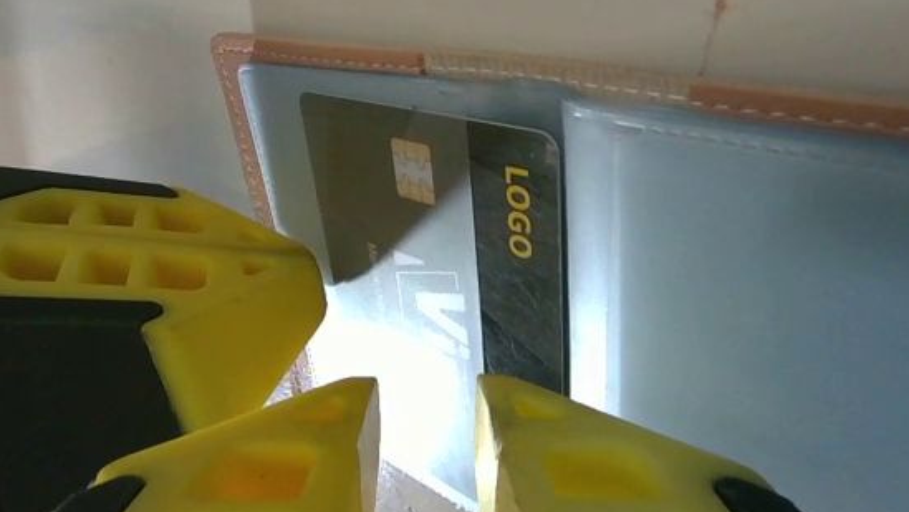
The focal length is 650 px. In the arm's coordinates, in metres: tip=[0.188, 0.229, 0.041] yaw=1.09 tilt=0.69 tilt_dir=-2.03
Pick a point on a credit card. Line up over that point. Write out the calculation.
Credit card: at (439, 207)
Going straight down, the gripper lands at: (526, 315)
Error right in the image ≈ -0.019 m
Error up in the image ≈ 0.015 m
Image right, in the arm's axes = (cos(yaw), sin(yaw)) = (cos(1.09), sin(1.09)) = (0.462, 0.887)
Image up, in the arm's axes = (-sin(yaw), cos(yaw)) = (-0.887, 0.462)
Move = error right · image right + error up · image up = -0.019 · (0.462, 0.887) + 0.015 · (-0.887, 0.462) = (-0.022, -0.010) m
Goal = tip + move = (0.188, 0.229) + (-0.022, -0.010) = (0.166, 0.219) m
Length of the move = √((-0.022)² + (-0.010)²) = 0.024 m
Already lined up (within 0.02 m)? 0.024 ≥ 0.02, so no
